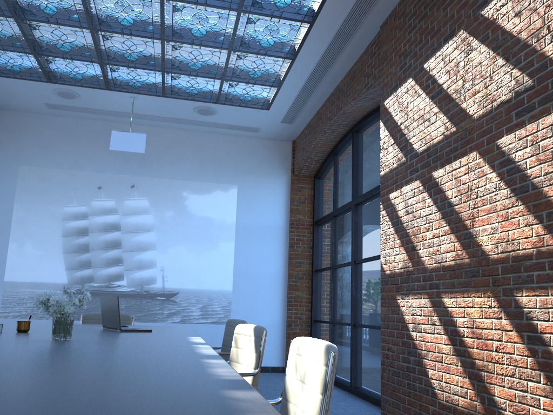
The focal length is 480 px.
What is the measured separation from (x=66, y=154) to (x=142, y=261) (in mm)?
2108

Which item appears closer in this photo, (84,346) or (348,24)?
(84,346)

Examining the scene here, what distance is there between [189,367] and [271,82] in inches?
207

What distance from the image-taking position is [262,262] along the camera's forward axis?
814 cm

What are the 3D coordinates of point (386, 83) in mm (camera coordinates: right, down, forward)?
(1100, -1425, 4766)

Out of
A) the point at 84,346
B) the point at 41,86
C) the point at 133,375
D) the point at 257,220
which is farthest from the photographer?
the point at 257,220

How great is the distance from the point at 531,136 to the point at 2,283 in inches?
287

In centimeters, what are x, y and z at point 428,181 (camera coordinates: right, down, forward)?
(122, -36, 385)

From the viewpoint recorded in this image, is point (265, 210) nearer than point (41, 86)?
No

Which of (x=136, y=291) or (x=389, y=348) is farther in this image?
(x=136, y=291)

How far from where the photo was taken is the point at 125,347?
2498 millimetres

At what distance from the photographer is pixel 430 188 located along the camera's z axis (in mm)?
3808

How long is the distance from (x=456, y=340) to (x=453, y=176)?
3.86ft

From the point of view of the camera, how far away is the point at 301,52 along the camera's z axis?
561 centimetres

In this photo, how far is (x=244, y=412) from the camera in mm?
1040

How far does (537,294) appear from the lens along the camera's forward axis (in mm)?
2630

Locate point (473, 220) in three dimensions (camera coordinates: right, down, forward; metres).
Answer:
(1.33, -0.04, 3.23)

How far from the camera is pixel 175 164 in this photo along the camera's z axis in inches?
318

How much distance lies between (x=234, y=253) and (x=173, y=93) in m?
2.74

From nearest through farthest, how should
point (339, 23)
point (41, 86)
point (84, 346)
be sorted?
1. point (84, 346)
2. point (339, 23)
3. point (41, 86)

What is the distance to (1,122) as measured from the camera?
757 centimetres

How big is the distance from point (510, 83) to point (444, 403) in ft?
7.24

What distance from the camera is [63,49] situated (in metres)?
5.75
